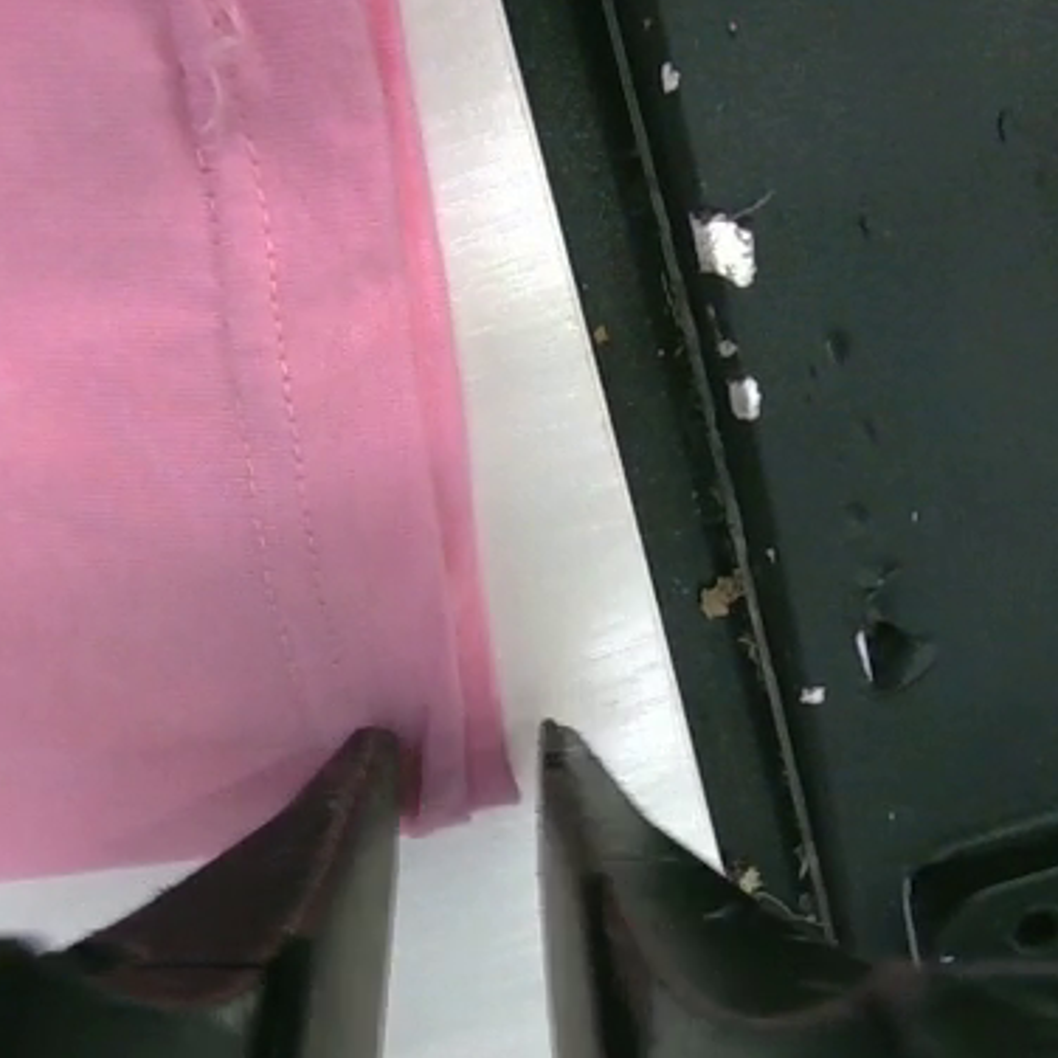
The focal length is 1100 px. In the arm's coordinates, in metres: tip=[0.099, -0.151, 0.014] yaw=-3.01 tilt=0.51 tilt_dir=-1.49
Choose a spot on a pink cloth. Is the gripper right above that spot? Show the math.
Pink cloth: at (9, 471)
Going straight down, the gripper lands at: (465, 732)
Error right in the image ~ -0.061 m
Error up in the image ~ 0.037 m
Image right, in the arm's axes = (cos(yaw), sin(yaw)) = (cos(-3.01), sin(-3.01)) = (-0.991, -0.131)
Image up, in the arm's axes = (-sin(yaw), cos(yaw)) = (0.131, -0.991)
Move = error right * image right + error up * image up = -0.061 * (-0.991, -0.131) + 0.037 * (0.131, -0.991) = (0.065, -0.029) m
Target = tip + move = (0.099, -0.151) + (0.065, -0.029) = (0.164, -0.180) m
Length of the move = sqrt(0.065**2 + (-0.029)**2) = 0.071 m
Lined up (within 0.02 m)? 0.071 >= 0.02, so no
